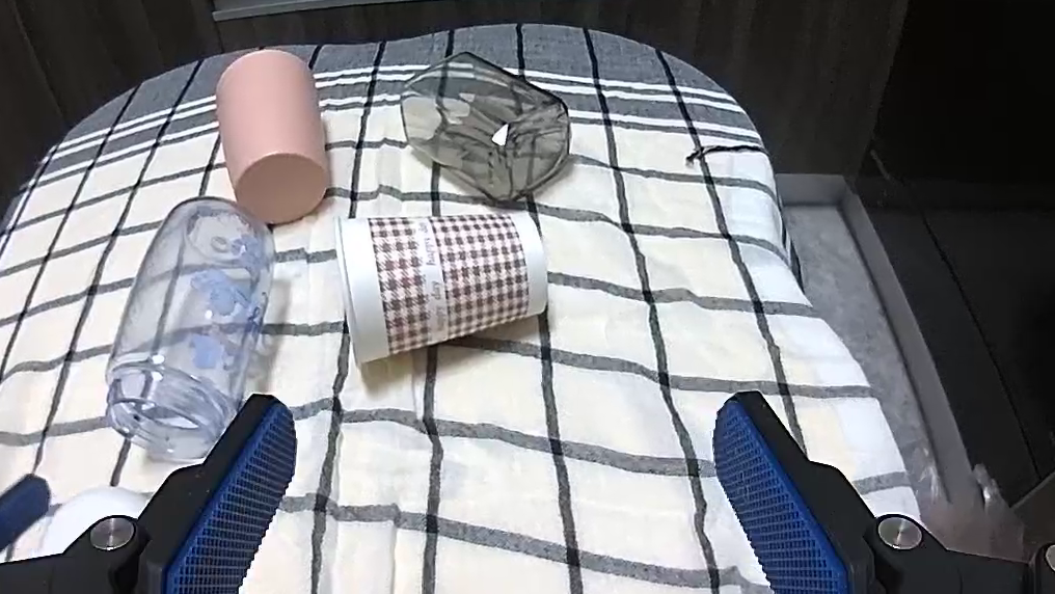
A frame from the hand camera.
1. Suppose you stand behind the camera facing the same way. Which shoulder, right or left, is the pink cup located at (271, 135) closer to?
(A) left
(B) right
A
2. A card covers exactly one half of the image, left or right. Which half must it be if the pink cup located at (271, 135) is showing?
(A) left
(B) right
B
